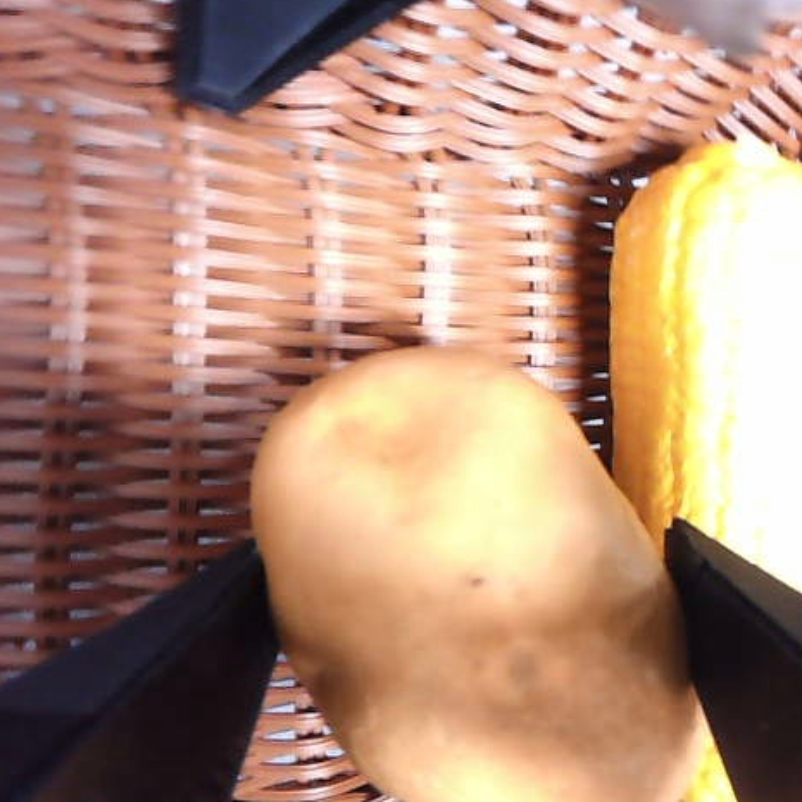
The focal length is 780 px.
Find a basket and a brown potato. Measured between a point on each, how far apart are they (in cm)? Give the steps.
Basket: pixel (145, 266), depth ~ 14.4 cm
Brown potato: pixel (475, 599), depth ~ 10.2 cm
Offset in the image plane ~ 7.8 cm
Depth offset = 14.4 - 10.2 = 4.2 cm
Distance = sqrt(offset in the image plane**2 + depth offset**2) = sqrt(7.8**2 + 4.2**2) = 8.9 cm
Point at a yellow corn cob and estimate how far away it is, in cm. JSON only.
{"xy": [735, 263], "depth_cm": 15.0}
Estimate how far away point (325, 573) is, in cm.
10.6
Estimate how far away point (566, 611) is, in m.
0.10
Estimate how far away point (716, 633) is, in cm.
10.9
